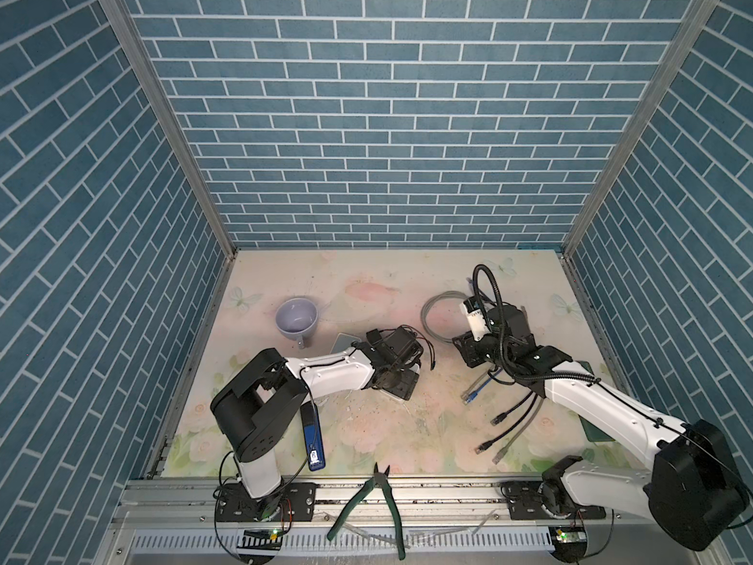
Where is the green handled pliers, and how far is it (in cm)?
(379, 477), 78.0 cm
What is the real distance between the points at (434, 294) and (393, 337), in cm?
42.5
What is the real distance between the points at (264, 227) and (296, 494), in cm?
81.0
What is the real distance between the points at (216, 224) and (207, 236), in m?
0.05
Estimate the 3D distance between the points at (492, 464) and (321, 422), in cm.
41.2
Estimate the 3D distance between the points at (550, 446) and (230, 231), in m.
1.15
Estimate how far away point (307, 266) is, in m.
1.21
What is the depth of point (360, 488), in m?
0.77
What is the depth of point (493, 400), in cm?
90.4
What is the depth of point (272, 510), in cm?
67.7
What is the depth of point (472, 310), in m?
0.76
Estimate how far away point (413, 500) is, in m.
0.77
